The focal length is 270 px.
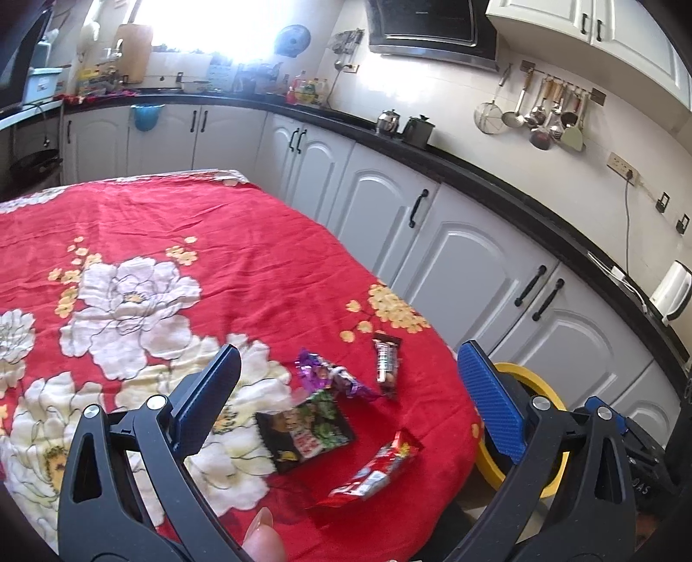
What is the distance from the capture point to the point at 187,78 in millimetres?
1232

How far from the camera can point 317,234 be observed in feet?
1.41

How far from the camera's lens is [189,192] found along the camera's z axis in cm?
43.3

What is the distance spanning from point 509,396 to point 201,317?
0.26m

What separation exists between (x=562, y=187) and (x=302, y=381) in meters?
1.22

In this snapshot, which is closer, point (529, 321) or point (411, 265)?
point (529, 321)

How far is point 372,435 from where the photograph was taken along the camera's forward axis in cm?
19.8

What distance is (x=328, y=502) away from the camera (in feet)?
0.41

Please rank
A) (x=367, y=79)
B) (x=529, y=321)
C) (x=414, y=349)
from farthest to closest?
1. (x=367, y=79)
2. (x=529, y=321)
3. (x=414, y=349)

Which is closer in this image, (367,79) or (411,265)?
(411,265)

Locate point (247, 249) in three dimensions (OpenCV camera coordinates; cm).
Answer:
(-13.6, -3.6, 35.0)

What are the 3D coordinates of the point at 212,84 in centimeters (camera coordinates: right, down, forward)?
(-96.0, -137.4, 136.4)

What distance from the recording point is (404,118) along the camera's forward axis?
1196mm

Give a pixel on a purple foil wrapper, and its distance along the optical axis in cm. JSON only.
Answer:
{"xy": [333, 374], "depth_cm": 21.3}

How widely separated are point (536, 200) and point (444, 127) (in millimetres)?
600

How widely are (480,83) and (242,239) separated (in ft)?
4.41

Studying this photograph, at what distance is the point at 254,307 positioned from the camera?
274 millimetres

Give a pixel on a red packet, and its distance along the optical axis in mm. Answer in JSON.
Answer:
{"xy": [373, 471], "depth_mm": 158}

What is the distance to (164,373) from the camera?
0.17 m

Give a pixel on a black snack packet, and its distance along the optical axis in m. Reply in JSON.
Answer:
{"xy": [305, 435], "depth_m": 0.165}

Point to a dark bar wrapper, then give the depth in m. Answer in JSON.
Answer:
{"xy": [386, 361], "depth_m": 0.259}

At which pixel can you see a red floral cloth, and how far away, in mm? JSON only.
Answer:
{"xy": [242, 241], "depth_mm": 361}
